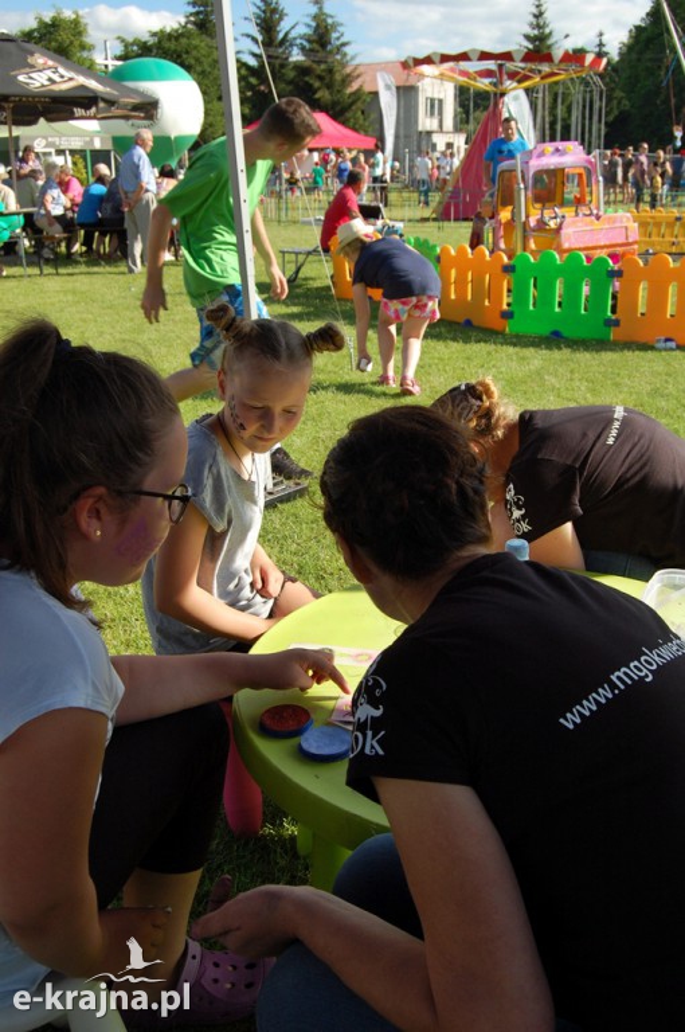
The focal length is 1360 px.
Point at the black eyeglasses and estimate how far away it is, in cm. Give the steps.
Position in the image: (169, 499)
Edge pixels: (117, 491), (187, 503)
Size in pixels = √((187 − 117)² + (503 − 491)²) = 71 px
True size ≈ 9.9 cm
Depth = focal length × true size / size in pixels = 1360 × 9.9 / 71 = 189.6 cm
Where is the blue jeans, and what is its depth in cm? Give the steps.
Position in the image: (316, 982)
Edge pixels: (289, 1031), (399, 859)
Size in pixels = √((399 − 289)² + (1031 − 859)²) = 204 px
True size ≈ 26.3 cm
Depth = focal length × true size / size in pixels = 1360 × 26.3 / 204 = 175.3 cm
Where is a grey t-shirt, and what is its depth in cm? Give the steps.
Position in the image: (218, 547)
Edge pixels: (196, 649), (207, 415)
Size in pixels = √((207 − 196)² + (649 − 415)²) = 234 px
True size ≈ 45.8 cm
Depth = focal length × true size / size in pixels = 1360 × 45.8 / 234 = 266.2 cm
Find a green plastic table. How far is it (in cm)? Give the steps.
Position in the image: (282, 757)
Edge pixels: (310, 882), (371, 604)
Size in pixels = √((371 − 310)² + (882 − 604)²) = 285 px
True size ≈ 44.3 cm
Depth = focal length × true size / size in pixels = 1360 × 44.3 / 285 = 211.4 cm
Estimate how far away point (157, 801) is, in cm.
199.7
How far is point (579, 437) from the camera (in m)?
2.67
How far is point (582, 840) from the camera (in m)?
1.56
